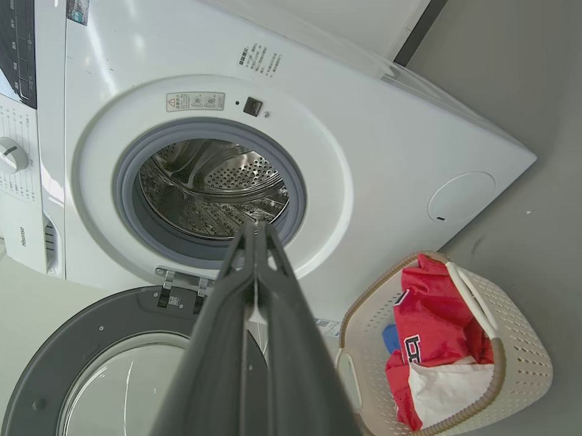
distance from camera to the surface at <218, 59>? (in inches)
14.1 inches or so.

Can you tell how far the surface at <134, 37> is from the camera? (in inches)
About 13.0 inches.

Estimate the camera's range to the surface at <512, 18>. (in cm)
The depth is 67.4 centimetres.

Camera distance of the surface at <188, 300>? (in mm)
The depth is 620 millimetres.

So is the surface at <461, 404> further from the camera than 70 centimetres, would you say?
No.

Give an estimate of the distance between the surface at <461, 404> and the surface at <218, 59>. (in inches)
~22.8 inches

